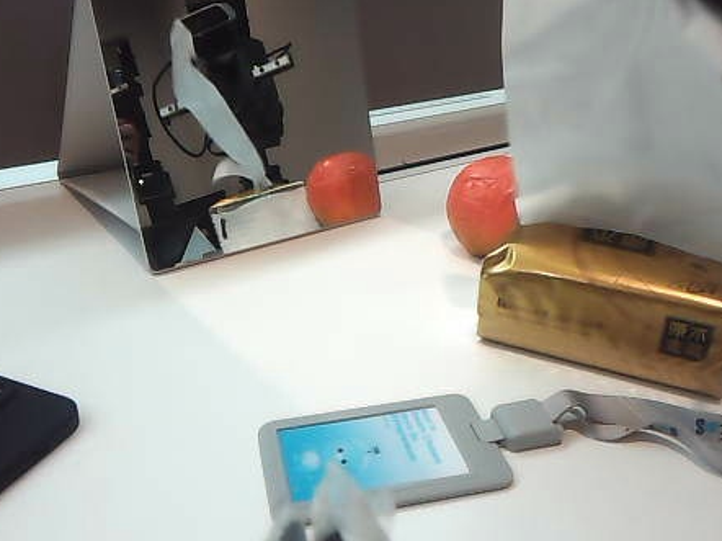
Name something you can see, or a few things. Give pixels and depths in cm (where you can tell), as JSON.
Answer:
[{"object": "tilted mirror panel", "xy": [224, 77]}, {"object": "orange ball", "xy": [482, 205], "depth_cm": 50.5}]

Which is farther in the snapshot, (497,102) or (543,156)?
(497,102)

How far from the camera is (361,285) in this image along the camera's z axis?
1.641ft

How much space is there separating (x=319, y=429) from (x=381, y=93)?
0.536m

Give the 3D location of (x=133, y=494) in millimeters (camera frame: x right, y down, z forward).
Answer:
(-99, 97, 328)

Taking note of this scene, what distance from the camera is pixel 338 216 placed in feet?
1.926

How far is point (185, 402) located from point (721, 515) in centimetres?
25.6

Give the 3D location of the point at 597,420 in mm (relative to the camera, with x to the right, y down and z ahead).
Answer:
(117, 74, 365)

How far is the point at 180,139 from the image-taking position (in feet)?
1.672

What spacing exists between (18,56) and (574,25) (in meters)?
0.451

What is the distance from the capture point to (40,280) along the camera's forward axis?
0.501 meters

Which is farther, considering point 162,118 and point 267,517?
point 162,118

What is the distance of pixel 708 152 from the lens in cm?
36.0

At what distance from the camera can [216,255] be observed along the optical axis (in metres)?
0.534

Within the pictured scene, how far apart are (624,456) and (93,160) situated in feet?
1.592

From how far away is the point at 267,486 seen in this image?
0.329 meters

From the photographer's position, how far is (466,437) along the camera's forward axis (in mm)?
357

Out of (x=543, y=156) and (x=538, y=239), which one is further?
(x=538, y=239)
